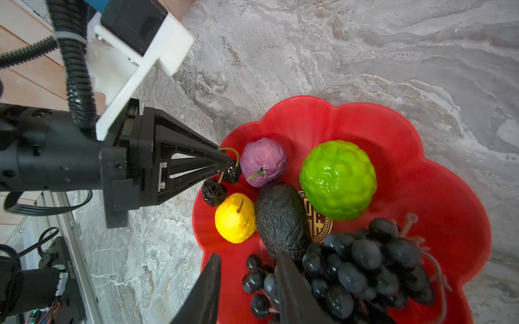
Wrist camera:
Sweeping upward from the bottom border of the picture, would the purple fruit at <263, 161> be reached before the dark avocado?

no

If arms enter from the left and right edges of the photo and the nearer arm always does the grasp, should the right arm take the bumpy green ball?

yes

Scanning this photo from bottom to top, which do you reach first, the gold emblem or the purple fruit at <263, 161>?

the gold emblem

